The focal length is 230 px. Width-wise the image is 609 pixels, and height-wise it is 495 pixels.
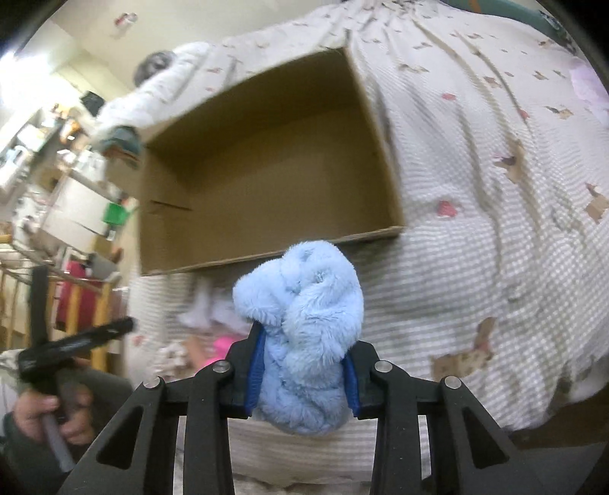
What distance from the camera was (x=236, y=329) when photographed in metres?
0.272

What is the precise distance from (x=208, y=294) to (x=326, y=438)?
233 millimetres

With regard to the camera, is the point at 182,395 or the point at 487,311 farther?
the point at 487,311

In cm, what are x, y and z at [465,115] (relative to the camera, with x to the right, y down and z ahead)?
(25.5, -23.3, 24.4)

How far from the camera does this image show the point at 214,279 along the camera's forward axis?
0.304 meters

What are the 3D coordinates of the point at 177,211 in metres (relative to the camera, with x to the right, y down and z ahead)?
(-0.196, -0.083, 0.325)

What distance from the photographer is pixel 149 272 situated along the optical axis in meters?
0.262

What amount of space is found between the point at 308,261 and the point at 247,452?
0.272m

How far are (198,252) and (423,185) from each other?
0.328 m

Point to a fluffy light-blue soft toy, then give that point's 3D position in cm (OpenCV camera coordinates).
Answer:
(304, 305), at (0.1, 1.6, 9.3)

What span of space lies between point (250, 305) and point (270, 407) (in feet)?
0.157

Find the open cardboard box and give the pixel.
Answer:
(267, 160)

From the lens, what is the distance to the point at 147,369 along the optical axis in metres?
0.319

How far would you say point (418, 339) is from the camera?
199mm

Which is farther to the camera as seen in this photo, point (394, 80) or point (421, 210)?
point (394, 80)

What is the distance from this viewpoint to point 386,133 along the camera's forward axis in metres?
0.295

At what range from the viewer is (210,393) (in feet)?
0.202

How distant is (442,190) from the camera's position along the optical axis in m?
0.242

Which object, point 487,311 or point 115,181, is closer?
point 487,311
